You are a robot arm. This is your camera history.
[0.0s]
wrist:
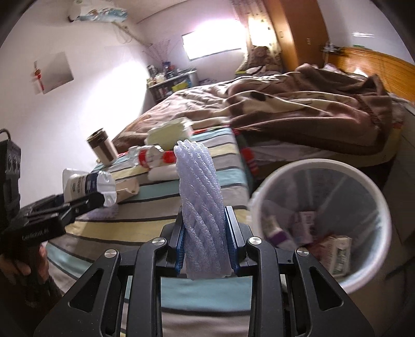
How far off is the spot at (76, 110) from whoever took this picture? The depth is 107.6 centimeters.
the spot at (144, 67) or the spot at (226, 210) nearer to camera The spot at (226, 210) is closer to the camera.
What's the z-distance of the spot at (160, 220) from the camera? I'd say 26.1 centimeters.
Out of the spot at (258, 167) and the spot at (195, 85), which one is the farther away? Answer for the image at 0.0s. The spot at (195, 85) is the more distant one.
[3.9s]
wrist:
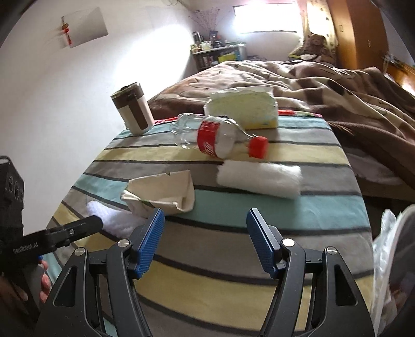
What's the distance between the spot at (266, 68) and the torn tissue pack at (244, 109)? About 98.4 centimeters, straight-line.
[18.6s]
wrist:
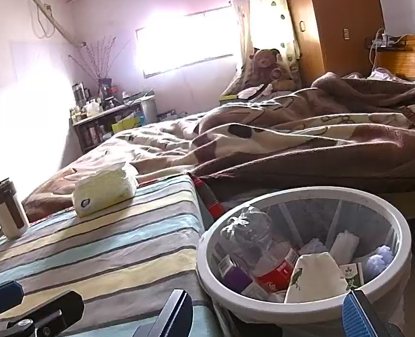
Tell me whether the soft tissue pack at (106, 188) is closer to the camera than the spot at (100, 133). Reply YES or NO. YES.
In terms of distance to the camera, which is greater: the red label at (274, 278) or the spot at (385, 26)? I think the spot at (385, 26).
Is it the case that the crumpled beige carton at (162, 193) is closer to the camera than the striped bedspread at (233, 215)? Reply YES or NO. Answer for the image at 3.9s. NO.
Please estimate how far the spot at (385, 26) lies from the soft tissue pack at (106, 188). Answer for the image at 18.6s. 226.3 centimeters
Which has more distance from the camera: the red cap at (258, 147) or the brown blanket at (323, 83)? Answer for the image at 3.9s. The brown blanket is deeper.
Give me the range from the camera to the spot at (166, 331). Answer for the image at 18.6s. The spot at (166, 331) sits about 8.5 centimeters away.
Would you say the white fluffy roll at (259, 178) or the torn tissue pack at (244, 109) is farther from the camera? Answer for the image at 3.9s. That's the torn tissue pack.
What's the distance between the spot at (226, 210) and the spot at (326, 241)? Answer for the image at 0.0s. Around 25.5 centimeters, point to point.
